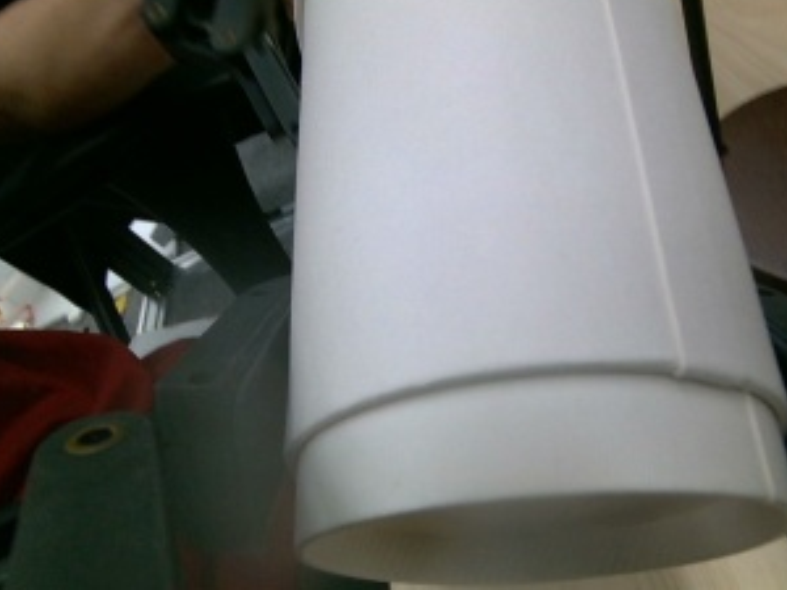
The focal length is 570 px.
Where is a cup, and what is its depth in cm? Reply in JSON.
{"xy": [518, 263], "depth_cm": 5.9}
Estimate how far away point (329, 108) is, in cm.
7.7
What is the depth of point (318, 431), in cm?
6.3
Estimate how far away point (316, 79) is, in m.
0.082
